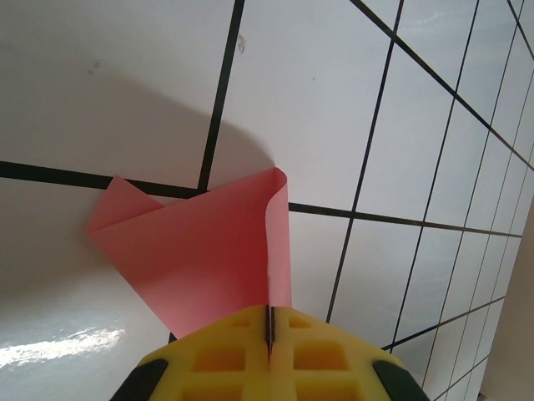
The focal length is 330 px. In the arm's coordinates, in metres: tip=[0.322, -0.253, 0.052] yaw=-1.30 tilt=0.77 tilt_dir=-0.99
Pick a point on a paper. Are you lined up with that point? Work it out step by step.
Paper: pixel (203, 258)
Where the gripper would land if lowered straight down: (196, 275)
Gap right in the image ~ 0.004 m
Gap up in the image ~ 0.006 m
Image right, in the arm's axes = (cos(yaw), sin(yaw)) = (cos(-1.30), sin(-1.30)) = (0.267, -0.964)
Image up, in the arm's axes = (-sin(yaw), cos(yaw)) = (0.964, 0.267)
Move = gap right * image right + gap up * image up = 0.004 * (0.267, -0.964) + 0.006 * (0.964, 0.267) = (0.007, -0.002) m
Target = tip + move = (0.322, -0.253) + (0.007, -0.002) = (0.329, -0.255) m
Length of the move = sqrt(0.007**2 + (-0.002)**2) = 0.007 m
Lined up (within 0.02 m)? 0.007 < 0.02, so yes
